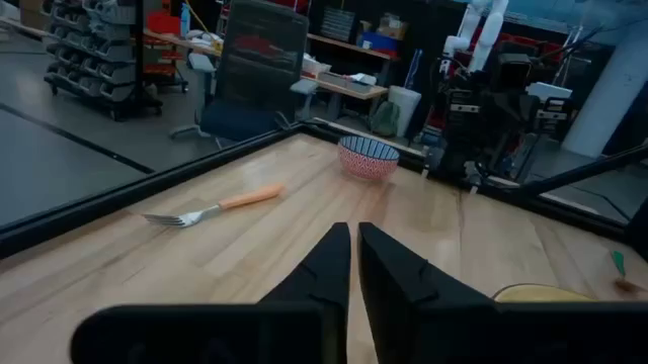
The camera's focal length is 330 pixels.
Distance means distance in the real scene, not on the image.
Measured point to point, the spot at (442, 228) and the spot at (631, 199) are 4.01 meters apart.
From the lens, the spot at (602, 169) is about 0.62 meters away.
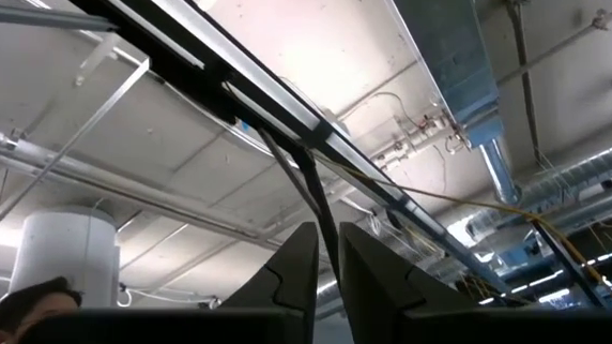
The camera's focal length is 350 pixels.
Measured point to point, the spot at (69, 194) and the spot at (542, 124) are 4.58 meters apart.
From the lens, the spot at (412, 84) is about 2.83 meters away.
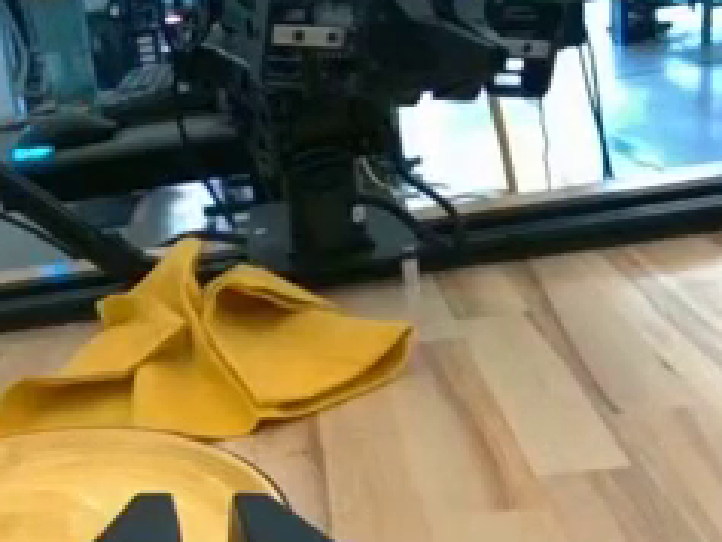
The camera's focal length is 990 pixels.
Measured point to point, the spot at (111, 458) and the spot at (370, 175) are 0.36 meters apart.
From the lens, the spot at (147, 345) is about 0.57 meters away.
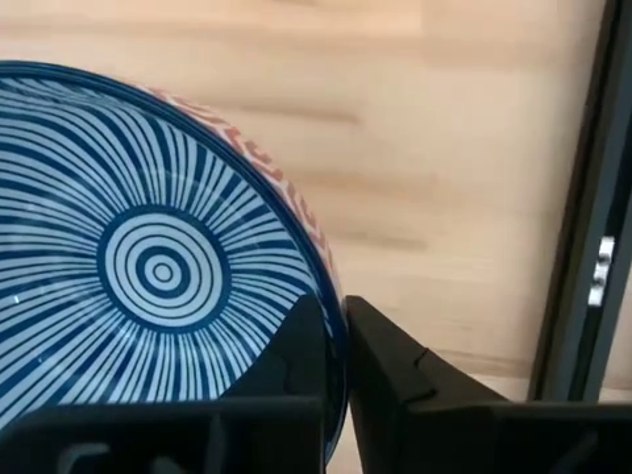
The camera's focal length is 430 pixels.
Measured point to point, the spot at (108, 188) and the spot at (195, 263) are 0.03 meters apart.
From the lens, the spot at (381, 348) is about 0.08 meters away.
